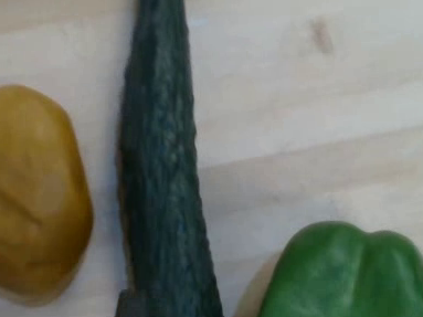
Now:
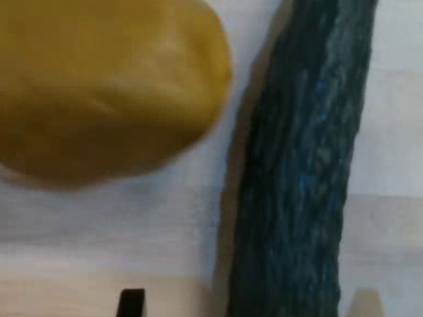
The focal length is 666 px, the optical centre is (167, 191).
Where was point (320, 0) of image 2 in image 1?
[145, 38]
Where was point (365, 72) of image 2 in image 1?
[187, 77]
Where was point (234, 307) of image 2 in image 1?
[133, 256]
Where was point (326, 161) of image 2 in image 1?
[171, 140]
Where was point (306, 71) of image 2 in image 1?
[144, 85]
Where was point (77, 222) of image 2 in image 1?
hidden
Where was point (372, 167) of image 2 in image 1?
[220, 144]
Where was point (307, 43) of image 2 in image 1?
[142, 67]
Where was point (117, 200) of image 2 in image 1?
hidden
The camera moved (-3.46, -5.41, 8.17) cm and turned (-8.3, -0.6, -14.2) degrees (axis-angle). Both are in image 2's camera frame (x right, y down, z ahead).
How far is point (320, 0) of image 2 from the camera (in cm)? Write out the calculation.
Match in image 1: (145, 38)
Lens distortion: small
With the camera's turn undone = (145, 38) rotated by (8.3, 0.6, 14.2) degrees = (203, -67)
Parallax in x = 203 - 320 = -117 px
Pixels from centre = 203 - 167 = 36 px
Depth = (focal length · move right - pixels from centre · move ahead) / parallax = (666 · (-3.46) - 36 · 8.17) / (-117) = (-2304.36 - 294.12) / (-117) = -2598.48 / (-117) = 22.2 cm
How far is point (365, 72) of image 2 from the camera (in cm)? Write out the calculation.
Match in image 1: (187, 77)
Lens distortion: small
With the camera's turn undone = (187, 77) rotated by (8.3, 0.6, 14.2) degrees = (235, -15)
Parallax in x = 235 - 365 = -130 px
Pixels from centre = 235 - 167 = 68 px
Depth = (focal length · move right - pixels from centre · move ahead) / parallax = (666 · (-3.46) - 68 · 8.17) / (-130) = (-2304.36 - 555.56) / (-130) = -2859.92 / (-130) = 22.0 cm
